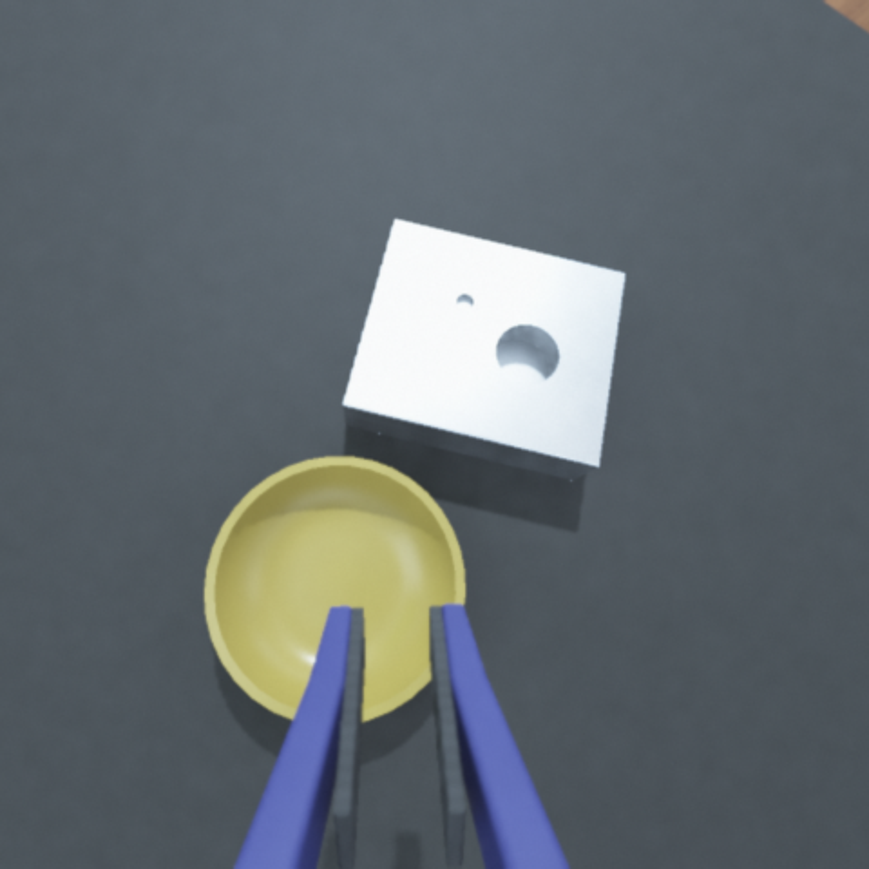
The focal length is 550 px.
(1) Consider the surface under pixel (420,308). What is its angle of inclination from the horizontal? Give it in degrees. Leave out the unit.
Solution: 0
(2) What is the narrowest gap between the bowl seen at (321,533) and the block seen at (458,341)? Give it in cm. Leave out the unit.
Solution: 1.6
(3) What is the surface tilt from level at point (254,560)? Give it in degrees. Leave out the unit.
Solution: 41
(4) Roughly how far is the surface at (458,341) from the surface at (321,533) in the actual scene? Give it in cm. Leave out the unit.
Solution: 8.4
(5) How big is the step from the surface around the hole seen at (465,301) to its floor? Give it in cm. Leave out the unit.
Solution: 0.3
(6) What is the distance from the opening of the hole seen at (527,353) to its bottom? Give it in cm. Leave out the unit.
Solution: 1.3
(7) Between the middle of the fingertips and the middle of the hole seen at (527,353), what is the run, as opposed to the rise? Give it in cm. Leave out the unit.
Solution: 10.2
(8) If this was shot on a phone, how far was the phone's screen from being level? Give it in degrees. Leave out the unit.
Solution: 17
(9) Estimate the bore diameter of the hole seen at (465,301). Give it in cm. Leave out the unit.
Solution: 0.7
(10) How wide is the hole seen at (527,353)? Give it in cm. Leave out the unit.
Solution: 2.3
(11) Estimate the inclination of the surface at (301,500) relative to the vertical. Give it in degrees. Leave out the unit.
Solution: 46
